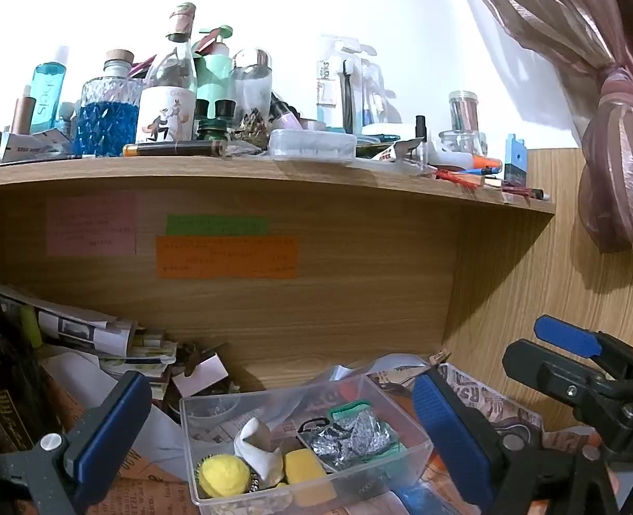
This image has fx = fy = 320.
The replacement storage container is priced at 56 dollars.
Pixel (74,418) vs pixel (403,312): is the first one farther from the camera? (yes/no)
No.
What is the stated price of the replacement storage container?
56 dollars
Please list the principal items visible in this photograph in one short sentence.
Bottles and assorted toiletries stand on a curved shelf, with paper notes, stacked papers and a clear container of small items below.
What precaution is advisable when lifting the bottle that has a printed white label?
Grip firmly and keep upright.
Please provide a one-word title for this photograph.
Clutter
